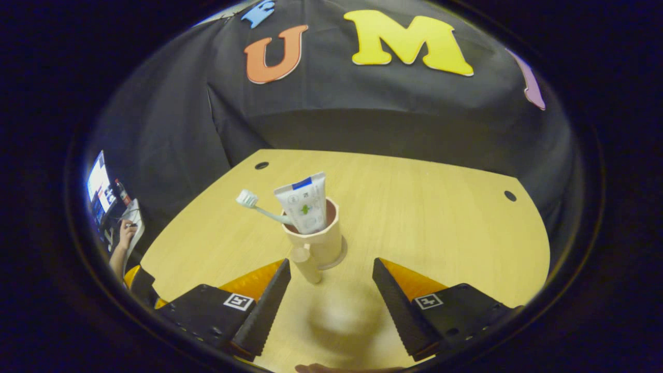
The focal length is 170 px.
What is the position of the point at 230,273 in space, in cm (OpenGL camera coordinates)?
(-20.2, -18.3, -24.1)

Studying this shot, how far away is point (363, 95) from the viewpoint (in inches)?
15.72

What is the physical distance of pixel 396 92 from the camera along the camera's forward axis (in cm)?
36.0

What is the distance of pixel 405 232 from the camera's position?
0.302m

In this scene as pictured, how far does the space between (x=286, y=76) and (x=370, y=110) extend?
319 mm

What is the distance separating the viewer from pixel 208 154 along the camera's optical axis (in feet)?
2.194

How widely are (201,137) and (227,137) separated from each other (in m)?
0.164

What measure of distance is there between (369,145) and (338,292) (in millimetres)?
479

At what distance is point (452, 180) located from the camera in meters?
0.431

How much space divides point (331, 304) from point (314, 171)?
0.434 meters

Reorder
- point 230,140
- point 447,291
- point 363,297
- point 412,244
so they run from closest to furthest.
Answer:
1. point 447,291
2. point 363,297
3. point 412,244
4. point 230,140

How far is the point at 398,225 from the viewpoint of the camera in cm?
32.1

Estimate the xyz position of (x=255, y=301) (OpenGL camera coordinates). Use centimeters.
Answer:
(-4.5, -7.2, -6.7)

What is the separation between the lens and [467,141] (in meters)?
0.368

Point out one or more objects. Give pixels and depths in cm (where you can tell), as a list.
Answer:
- lit screen (98, 184)
- beige cup (320, 239): 20.0 cm
- white toothpaste tube (305, 203)
- white toothbrush (259, 208)
- round coaster (340, 259): 26.4 cm
- wooden desktop (440, 233): 28.2 cm

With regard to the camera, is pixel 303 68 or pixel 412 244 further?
pixel 303 68

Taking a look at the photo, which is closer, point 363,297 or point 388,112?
point 363,297

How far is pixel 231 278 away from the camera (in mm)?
232
